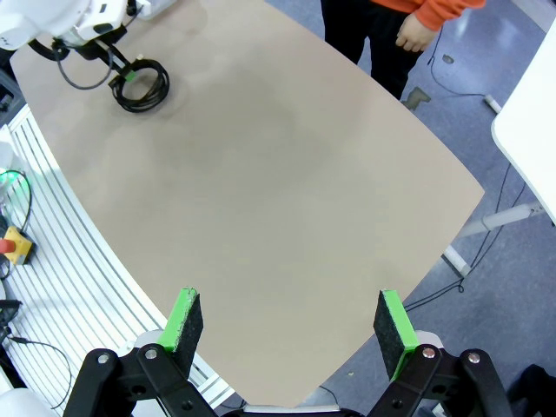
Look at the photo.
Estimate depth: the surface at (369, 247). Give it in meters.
Maybe 0.521 meters.

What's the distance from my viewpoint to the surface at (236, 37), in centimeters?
60.4 centimeters from the camera.

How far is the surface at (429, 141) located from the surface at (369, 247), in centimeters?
Close to 24.9 centimeters.

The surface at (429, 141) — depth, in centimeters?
Close to 55.9 centimeters.

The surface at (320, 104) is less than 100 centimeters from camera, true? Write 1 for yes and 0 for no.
1

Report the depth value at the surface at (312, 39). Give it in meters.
Maybe 0.603 meters.

